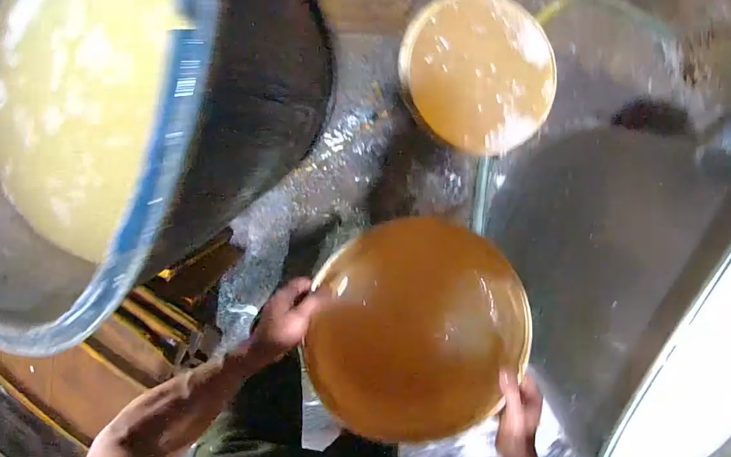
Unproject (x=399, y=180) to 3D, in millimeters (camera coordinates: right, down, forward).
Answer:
(94, -135, 1116)

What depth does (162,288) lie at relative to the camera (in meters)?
1.17

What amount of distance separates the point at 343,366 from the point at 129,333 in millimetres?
340

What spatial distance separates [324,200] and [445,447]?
3.832ft

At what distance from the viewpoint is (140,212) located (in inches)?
9.09

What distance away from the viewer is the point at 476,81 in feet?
2.25

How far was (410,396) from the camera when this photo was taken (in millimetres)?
591

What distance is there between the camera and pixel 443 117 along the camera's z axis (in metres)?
0.71

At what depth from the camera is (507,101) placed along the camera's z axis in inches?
27.35

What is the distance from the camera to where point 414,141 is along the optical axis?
1.08 meters

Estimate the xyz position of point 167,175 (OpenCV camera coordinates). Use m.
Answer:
(-0.122, -0.030, 0.223)

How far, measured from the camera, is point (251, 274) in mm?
1183

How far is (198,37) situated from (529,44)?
2.175 feet

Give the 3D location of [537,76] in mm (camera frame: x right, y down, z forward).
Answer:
(335, -289, 682)

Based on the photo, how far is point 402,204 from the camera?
1.14 metres

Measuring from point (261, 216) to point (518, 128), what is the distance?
0.74 m
